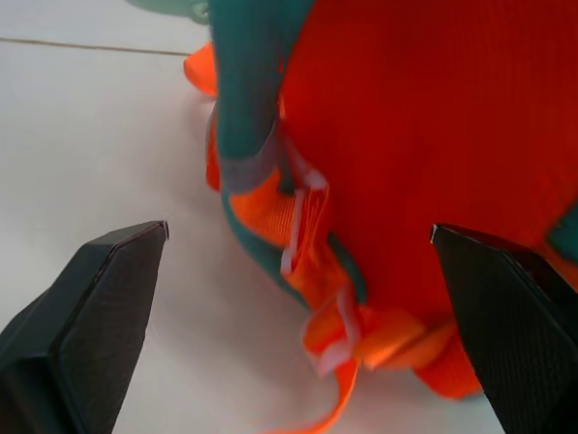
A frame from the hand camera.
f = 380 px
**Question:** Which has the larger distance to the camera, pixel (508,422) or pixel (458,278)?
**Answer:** pixel (458,278)

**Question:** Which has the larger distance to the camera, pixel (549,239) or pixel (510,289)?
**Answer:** pixel (549,239)

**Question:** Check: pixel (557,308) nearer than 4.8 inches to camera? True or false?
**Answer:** true

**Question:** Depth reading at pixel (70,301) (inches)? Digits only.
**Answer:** 2.4

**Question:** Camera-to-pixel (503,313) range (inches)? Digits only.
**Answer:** 2.9

